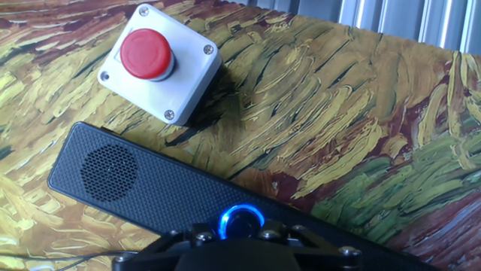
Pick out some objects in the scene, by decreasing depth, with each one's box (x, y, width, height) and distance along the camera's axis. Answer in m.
1. black soundbar speaker: [48, 123, 388, 148]; 0.269 m
2. red emergency stop button: [120, 29, 53, 50]; 0.228 m

